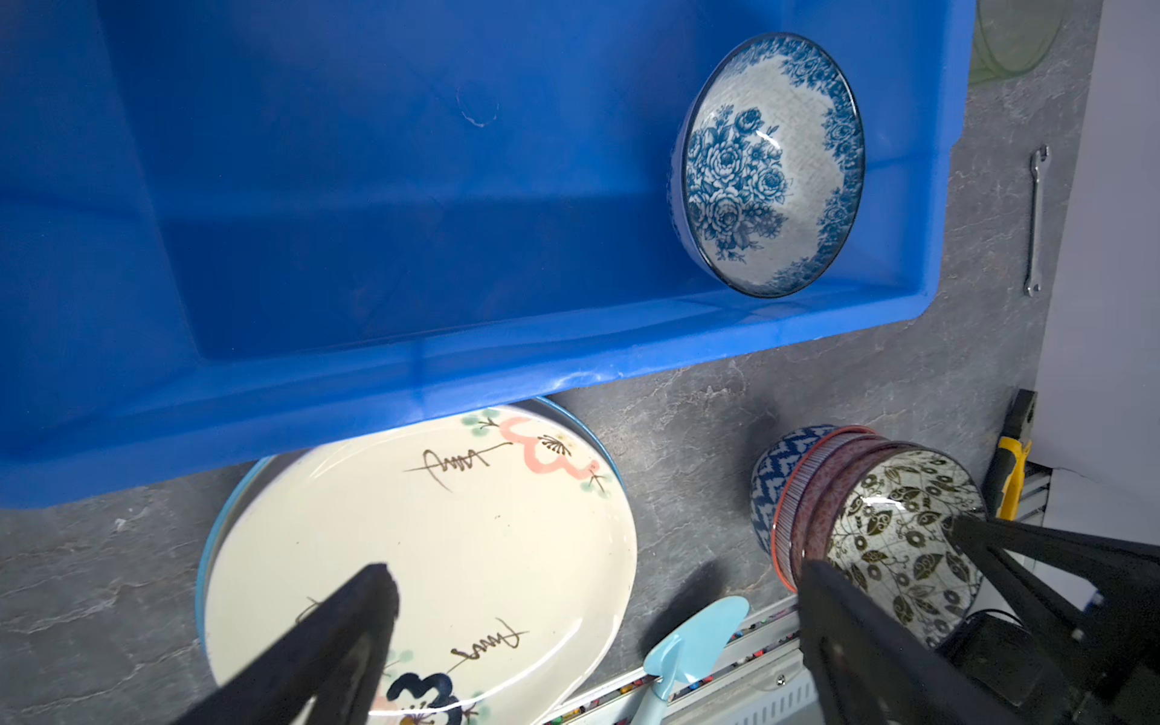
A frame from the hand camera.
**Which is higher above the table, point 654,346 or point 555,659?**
Point 654,346.

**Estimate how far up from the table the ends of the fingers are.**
Approximately 15.8 cm.

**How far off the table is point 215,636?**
Approximately 4.0 cm.

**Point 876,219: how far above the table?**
Approximately 7.6 cm.

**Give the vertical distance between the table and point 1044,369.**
Approximately 0.0 cm.

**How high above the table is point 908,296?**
Approximately 9.9 cm.

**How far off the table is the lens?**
Approximately 23.4 cm.

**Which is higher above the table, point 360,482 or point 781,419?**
Point 360,482.

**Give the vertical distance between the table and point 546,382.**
Approximately 9.9 cm.

